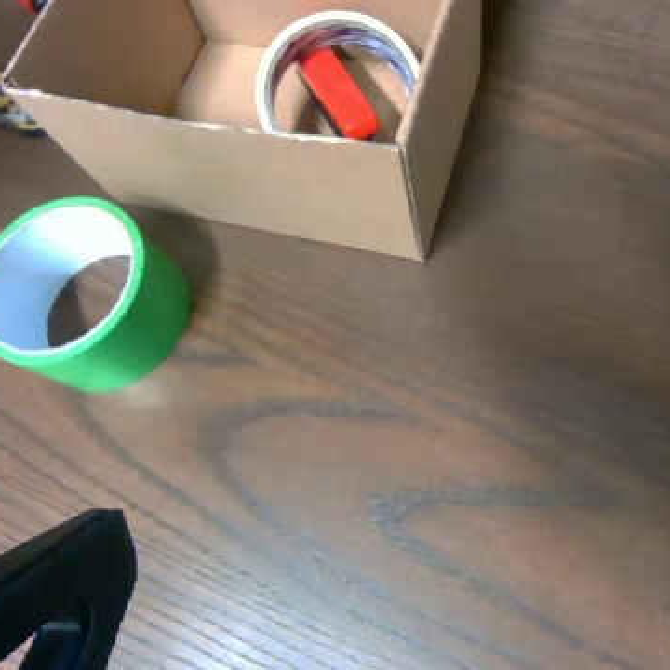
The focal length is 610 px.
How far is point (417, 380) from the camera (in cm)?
30.2
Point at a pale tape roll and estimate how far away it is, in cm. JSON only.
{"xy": [315, 36], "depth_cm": 32.6}
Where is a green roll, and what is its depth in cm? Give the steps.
Position in the image: (75, 231)
Opposite edges: (6, 228), (145, 373)
Size in the image = sqrt((145 - 6)^2 + (373 - 228)^2) = 201 px
Real size: about 9.9 cm
Depth = focal length * real size / size in the image = 610 * 9.9 / 201 = 30.0 cm
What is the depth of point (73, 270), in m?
0.341
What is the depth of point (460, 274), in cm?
32.0
